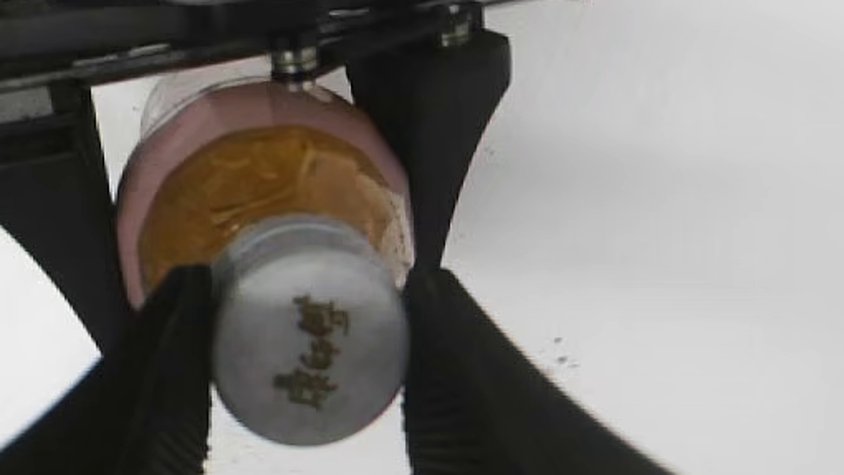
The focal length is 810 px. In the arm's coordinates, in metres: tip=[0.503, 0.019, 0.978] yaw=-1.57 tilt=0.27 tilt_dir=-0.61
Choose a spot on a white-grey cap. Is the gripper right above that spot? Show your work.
White-grey cap: pixel (310, 336)
Where the gripper would land: (312, 331)
Error right in the picture ≈ -0.002 m
Error up in the picture ≈ 0.004 m
Picture right, in the arm's axes = (cos(yaw), sin(yaw)) = (cos(-1.57), sin(-1.57)) = (0.001, -1.000)
Picture up, in the arm's axes = (-sin(yaw), cos(yaw)) = (1.000, 0.001)
Move = error right × picture right + error up × picture up = -0.002 × (0.001, -1.000) + 0.004 × (1.000, 0.001) = (0.004, 0.002) m
Target = tip + move = (0.503, 0.019) + (0.004, 0.002) = (0.507, 0.021) m
Distance to move = √(0.004² + 0.002²) = 0.004 m
Lined up (within 0.02 m)? 0.004 < 0.02, so yes
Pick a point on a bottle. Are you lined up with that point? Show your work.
Bottle: pixel (258, 179)
Where the gripper would land: (312, 331)
Error right in the picture ≈ -0.004 m
Error up in the picture ≈ 0.018 m
Picture right, in the arm's axes = (cos(yaw), sin(yaw)) = (cos(-1.57), sin(-1.57)) = (0.001, -1.000)
Picture up, in the arm's axes = (-sin(yaw), cos(yaw)) = (1.000, 0.001)
Move = error right × picture right + error up × picture up = -0.004 × (0.001, -1.000) + 0.018 × (1.000, 0.001) = (0.018, 0.004) m
Target = tip + move = (0.503, 0.019) + (0.018, 0.004) = (0.521, 0.023) m
Distance to move = √(0.018² + 0.004²) = 0.018 m
Lined up (within 0.02 m)? 0.018 < 0.02, so yes
